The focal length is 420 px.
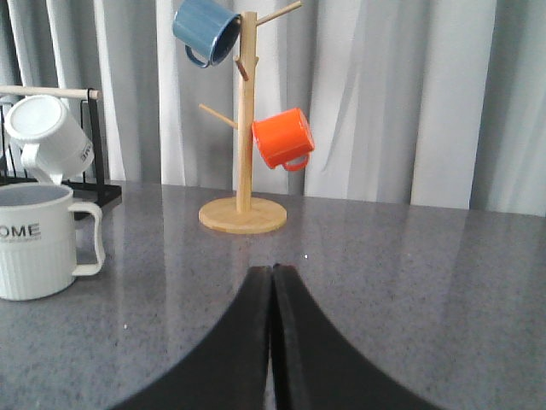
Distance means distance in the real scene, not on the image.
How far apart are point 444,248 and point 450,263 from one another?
0.138 ft

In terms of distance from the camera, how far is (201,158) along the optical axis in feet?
2.553

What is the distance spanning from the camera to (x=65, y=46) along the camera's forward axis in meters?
0.750

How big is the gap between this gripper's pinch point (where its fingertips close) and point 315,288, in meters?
0.344

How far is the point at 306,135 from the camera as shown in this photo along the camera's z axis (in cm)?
56.1

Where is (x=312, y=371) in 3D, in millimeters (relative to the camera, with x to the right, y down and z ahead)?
(7, 28, 66)

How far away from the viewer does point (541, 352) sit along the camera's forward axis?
0.366m

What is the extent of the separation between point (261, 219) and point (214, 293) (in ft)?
0.624

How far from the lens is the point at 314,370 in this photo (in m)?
0.066

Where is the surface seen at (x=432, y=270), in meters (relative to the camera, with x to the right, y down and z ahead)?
(0.193, 0.089, 0.502)

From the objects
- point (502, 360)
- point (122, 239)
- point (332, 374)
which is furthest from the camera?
point (122, 239)

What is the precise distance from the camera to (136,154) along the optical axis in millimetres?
802

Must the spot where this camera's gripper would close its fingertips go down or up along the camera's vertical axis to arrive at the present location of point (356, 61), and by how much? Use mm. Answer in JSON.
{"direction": "up", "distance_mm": 236}

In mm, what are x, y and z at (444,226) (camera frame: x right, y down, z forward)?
(260, 47, 630)

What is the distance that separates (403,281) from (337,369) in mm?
434

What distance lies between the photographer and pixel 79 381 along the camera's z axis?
0.315 meters

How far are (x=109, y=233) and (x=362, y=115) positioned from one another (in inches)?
16.51

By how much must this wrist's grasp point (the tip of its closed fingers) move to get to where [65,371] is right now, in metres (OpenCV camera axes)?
(-0.160, 0.103, 0.208)

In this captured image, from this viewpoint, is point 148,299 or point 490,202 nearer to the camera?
point 148,299

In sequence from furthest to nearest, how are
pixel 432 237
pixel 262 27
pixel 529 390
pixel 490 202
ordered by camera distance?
pixel 490 202, pixel 262 27, pixel 432 237, pixel 529 390

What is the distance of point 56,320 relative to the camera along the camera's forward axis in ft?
1.253

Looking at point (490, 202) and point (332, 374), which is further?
point (490, 202)

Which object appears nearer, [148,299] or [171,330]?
[171,330]

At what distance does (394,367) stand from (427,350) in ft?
0.135

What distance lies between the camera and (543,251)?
1.850 ft

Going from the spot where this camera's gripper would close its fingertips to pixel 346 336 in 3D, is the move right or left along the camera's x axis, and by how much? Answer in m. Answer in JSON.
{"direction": "right", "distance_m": 0.066}

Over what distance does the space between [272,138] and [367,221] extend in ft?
0.658
